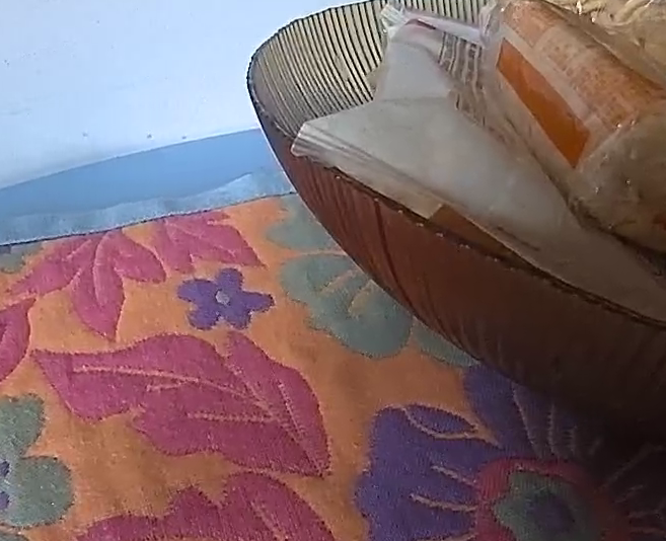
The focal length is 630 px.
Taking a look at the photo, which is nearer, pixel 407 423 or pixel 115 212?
pixel 407 423

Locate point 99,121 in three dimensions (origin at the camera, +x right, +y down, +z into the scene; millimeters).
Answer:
(-120, -84, 313)

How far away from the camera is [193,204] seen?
0.250 metres

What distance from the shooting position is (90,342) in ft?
0.600

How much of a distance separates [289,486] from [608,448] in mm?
89

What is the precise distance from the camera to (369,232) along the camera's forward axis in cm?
14.2

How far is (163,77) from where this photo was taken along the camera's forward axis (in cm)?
31.7

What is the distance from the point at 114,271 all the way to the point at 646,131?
172mm

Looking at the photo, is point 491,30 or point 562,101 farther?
point 491,30

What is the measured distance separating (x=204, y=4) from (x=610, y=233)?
0.833 feet

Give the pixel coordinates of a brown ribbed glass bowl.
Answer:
(508, 302)

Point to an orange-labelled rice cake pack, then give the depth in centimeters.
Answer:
(607, 140), 11.4 centimeters

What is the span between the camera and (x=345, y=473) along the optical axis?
0.148m

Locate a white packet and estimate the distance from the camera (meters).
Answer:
[437,162], 0.138 meters

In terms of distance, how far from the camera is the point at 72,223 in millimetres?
238

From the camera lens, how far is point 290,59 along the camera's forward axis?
8.18 inches

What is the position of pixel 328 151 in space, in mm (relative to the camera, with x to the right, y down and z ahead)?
(-1, -28, 146)

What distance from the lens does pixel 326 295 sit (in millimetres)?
203

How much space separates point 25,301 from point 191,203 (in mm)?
81
